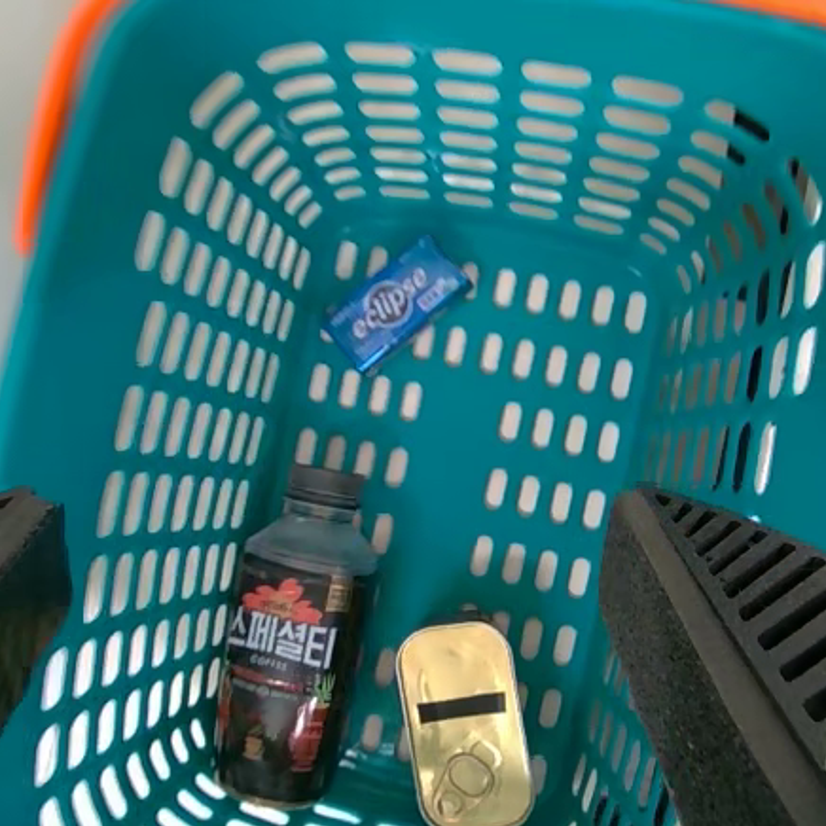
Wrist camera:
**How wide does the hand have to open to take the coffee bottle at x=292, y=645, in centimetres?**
It's about 6.3 centimetres across.

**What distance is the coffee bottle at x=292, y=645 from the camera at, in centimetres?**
About 34.8 centimetres from the camera.

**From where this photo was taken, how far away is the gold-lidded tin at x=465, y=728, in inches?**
Looks like 14.0 inches.

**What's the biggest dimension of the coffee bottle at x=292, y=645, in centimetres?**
My estimate is 16.1 centimetres.

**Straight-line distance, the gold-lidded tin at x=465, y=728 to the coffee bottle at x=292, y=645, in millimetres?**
approx 93 millimetres

